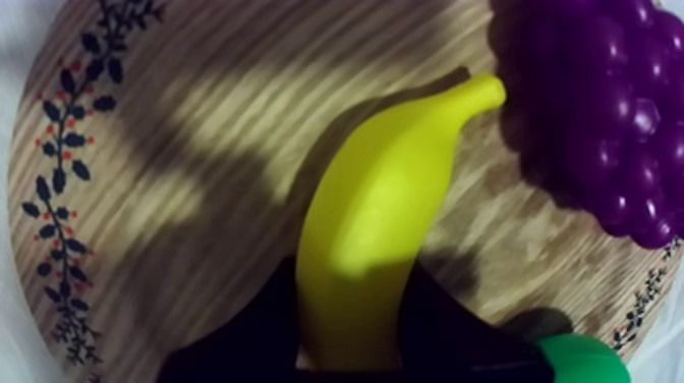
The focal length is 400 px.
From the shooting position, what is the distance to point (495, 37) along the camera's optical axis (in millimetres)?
126

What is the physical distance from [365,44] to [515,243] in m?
0.101

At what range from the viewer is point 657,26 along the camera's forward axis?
85 mm

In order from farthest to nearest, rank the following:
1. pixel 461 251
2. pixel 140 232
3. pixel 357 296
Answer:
pixel 461 251
pixel 140 232
pixel 357 296

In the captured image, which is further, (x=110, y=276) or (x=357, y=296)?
(x=110, y=276)

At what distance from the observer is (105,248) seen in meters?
0.121

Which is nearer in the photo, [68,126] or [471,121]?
[68,126]

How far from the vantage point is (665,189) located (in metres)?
0.099

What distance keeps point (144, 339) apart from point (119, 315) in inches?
0.57

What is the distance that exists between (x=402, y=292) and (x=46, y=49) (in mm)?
138

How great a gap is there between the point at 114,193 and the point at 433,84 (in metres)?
0.114

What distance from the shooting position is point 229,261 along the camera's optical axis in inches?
5.30

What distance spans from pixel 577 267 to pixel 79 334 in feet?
0.738

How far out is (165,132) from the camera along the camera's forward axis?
11.6 centimetres

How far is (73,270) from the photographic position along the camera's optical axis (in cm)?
12.0

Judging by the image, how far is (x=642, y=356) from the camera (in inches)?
8.09

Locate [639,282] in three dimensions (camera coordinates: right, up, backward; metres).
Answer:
(0.165, -0.049, -0.168)

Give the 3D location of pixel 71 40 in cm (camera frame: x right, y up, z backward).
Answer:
(-8.7, 5.0, -9.8)

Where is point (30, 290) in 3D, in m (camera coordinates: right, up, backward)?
(-0.124, -0.038, -0.117)

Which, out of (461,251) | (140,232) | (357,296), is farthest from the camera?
(461,251)

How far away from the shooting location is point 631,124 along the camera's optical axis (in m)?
0.093

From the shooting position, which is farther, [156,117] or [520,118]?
[520,118]
